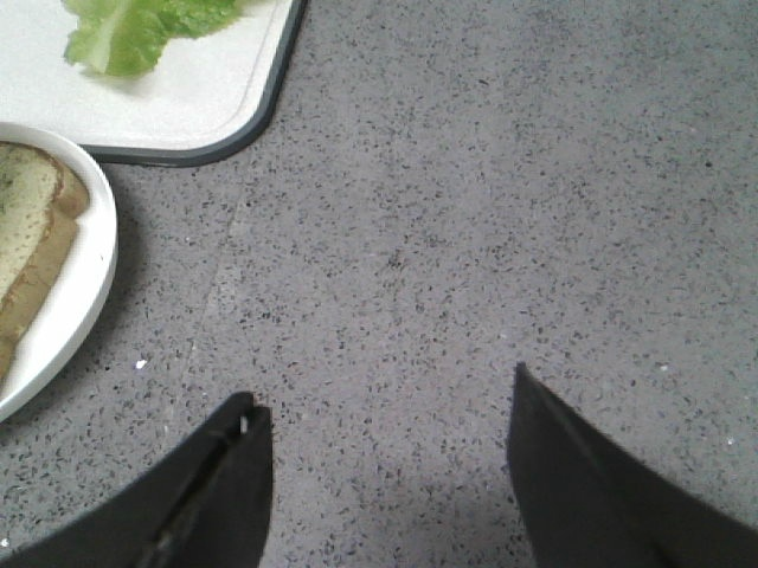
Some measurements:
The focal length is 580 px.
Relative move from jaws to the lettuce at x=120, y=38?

Shift 0.150 m left, 0.077 m up and 0.260 m forward.

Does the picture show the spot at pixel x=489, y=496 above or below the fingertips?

In the picture, the spot at pixel x=489, y=496 is below the fingertips.

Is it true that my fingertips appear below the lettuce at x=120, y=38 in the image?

Yes.

